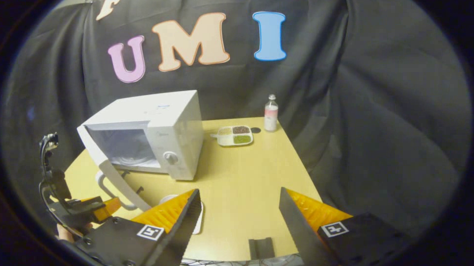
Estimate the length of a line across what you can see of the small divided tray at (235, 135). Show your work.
Actual size ≈ 17.9 cm
Edge pixels: (215, 137), (252, 135)
Size in the image = √((252 − 215)² + (137 − 135)²) = 37 px
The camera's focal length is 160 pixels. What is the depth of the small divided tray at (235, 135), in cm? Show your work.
Depth = focal length × actual size ÷ size in the image = 160 × 17.9 ÷ 37 = 77.4 cm
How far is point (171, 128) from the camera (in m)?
0.39
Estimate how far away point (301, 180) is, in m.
0.47
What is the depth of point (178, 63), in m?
0.70
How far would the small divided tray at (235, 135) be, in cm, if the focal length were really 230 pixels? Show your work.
Depth = focal length × actual size ÷ size in the image = 230 × 17.9 ÷ 37 = 111.3 cm
